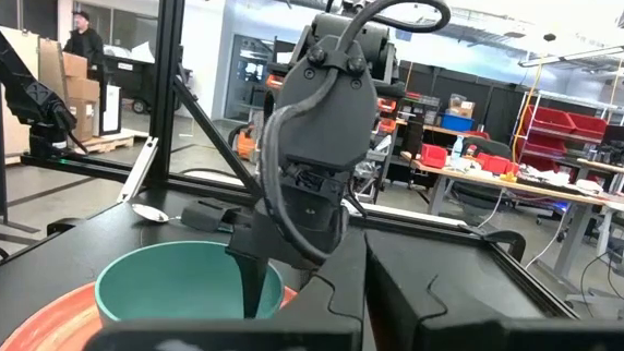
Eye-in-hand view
the spot at <576, 153> to the spot at <241, 255> depth separation (m): 3.2
closer: the spot at <448, 60> or the spot at <535, 158>: spot at <535, 158>
the spot at <609, 303> depth (m): 2.1
camera depth of the spot at <80, 75> (m): 2.9
the spot at <241, 255> ↔ the spot at <448, 60> distance (m): 4.4
